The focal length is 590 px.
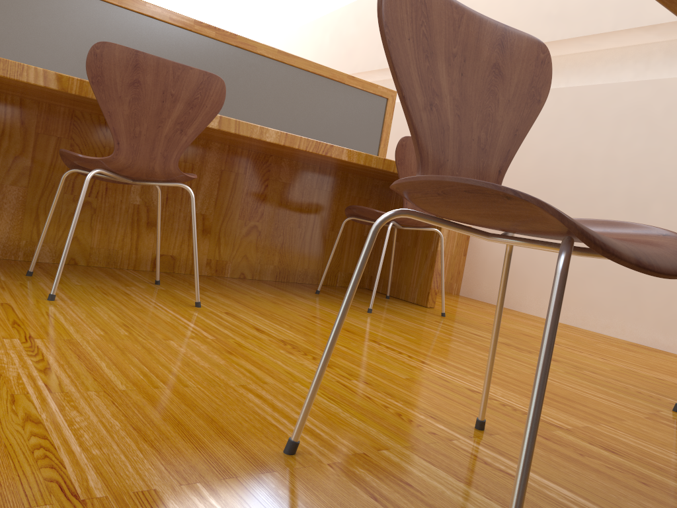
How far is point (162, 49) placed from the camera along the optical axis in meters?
2.29

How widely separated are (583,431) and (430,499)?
551mm

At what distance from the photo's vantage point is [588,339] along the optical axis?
2512mm

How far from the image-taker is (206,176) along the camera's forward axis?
7.96 feet

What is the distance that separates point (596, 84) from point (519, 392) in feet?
6.98

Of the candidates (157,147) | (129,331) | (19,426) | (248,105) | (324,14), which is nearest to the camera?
(19,426)

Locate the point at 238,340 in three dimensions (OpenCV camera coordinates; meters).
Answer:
(-0.24, 0.21, 1.44)

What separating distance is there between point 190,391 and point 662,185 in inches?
95.4

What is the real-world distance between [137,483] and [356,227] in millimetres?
2314

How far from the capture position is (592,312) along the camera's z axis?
284 cm

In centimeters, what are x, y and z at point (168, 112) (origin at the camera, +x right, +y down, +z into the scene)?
(-47, -39, 164)

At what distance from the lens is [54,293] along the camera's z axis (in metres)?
1.53

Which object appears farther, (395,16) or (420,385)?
(420,385)

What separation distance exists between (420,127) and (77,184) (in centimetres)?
170

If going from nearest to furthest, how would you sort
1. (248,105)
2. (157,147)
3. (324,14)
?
(157,147) < (248,105) < (324,14)

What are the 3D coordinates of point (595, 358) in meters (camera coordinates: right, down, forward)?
(0.90, 0.37, 2.05)

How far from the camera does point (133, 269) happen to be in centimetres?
231

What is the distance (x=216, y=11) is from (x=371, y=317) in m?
6.18

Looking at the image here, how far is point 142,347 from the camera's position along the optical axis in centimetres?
123

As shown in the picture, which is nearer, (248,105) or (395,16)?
(395,16)

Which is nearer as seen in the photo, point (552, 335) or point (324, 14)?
point (552, 335)

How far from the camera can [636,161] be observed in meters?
2.74

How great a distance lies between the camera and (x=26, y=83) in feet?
5.29
